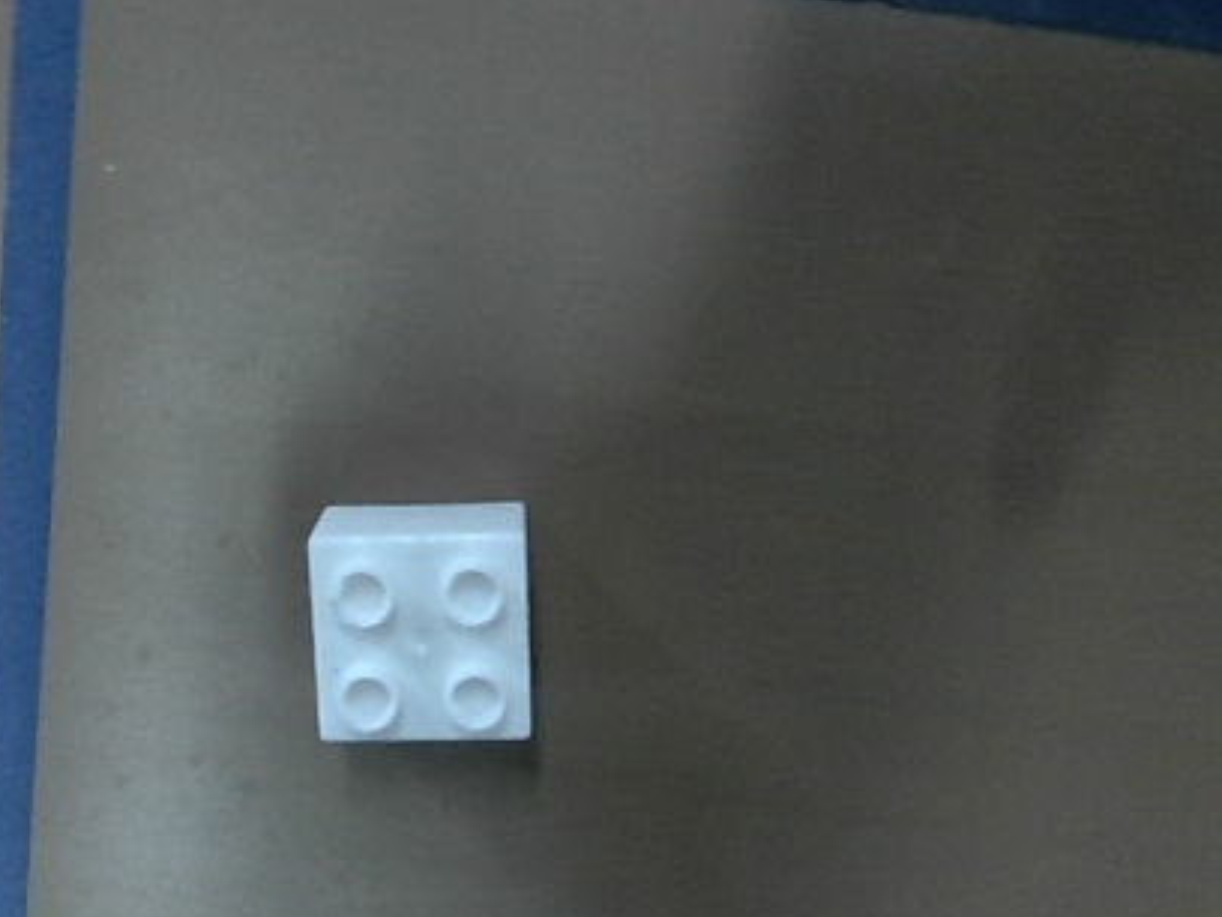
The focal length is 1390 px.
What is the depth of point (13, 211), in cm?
18.5
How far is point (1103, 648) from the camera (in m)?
0.192
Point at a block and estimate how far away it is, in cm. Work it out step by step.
Location: (420, 597)
Edge pixels: (417, 508), (423, 739)
Apparent size = √((423 − 417)² + (739 − 508)²) = 231 px
Actual size ≈ 3.2 cm
Depth = focal length × actual size ÷ apparent size = 1390 × 3.2 ÷ 231 = 19.3 cm
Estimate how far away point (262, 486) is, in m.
0.190
